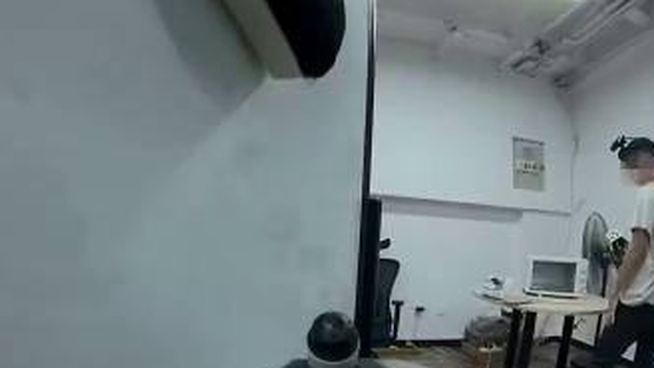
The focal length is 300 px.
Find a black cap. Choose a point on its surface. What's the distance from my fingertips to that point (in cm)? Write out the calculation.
Where the fingertips would meet: at (351, 353), depth ≈ 11.0 cm
Black cap: at (334, 339), depth ≈ 9.8 cm
Forward = object depth − fingertip depth = 9.8 − 11.0 = -1.2 cm
Right of the fingertips ≈ -0.7 cm
Down from the fingertips ≈ -1.1 cm
Distance = √(forward² + right² + down²) = √((-1.2)² + (-0.7)² + (-1.1)²) = 1.8 cm
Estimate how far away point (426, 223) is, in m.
2.822
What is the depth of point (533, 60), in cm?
269.8
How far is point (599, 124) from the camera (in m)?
2.624
